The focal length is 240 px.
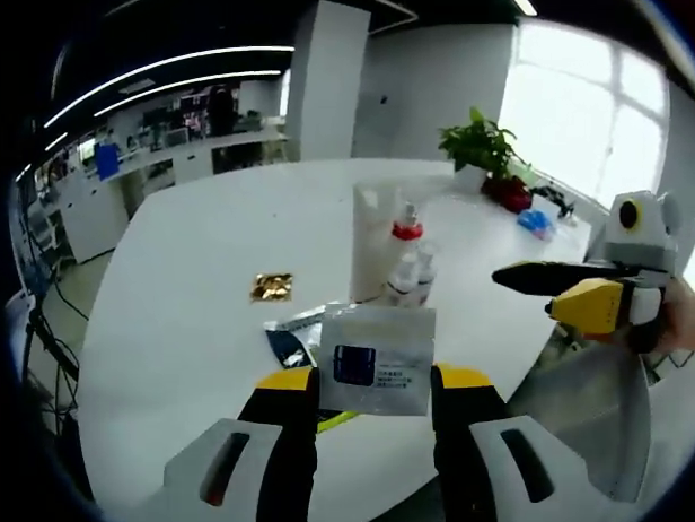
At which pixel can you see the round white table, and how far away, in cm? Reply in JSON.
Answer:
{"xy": [198, 270], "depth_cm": 38.3}

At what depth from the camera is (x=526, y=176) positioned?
108.3cm

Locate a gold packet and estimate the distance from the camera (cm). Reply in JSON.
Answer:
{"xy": [274, 286], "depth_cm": 36.7}

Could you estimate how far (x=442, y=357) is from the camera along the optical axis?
0.28 meters

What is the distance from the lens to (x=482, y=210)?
76.0 cm

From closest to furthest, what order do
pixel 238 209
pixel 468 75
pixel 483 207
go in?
pixel 238 209 → pixel 483 207 → pixel 468 75

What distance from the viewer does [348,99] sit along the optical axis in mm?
2367

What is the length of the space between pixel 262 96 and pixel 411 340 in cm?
609.0

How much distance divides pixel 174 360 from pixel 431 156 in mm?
2923

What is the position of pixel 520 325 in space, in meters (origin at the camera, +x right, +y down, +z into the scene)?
(0.292, 0.110, 0.317)

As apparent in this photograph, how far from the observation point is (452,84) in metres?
1.91

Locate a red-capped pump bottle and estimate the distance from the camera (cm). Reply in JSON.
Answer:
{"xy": [407, 249], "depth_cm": 27.3}

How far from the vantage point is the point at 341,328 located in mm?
135

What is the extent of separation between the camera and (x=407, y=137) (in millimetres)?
2654

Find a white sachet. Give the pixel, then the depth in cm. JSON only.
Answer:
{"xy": [377, 368], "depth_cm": 12.3}

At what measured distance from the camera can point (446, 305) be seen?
14.02 inches

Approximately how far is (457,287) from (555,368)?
0.23 meters

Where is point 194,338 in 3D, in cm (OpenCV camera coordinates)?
(-21.3, 10.4, 26.8)

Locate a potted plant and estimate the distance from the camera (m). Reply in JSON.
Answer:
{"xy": [481, 141], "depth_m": 0.799}

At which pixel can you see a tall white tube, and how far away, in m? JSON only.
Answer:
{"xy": [372, 242], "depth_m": 0.259}

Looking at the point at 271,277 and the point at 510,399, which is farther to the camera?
the point at 271,277

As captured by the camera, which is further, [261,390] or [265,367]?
[265,367]

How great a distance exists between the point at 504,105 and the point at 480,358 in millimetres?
2483
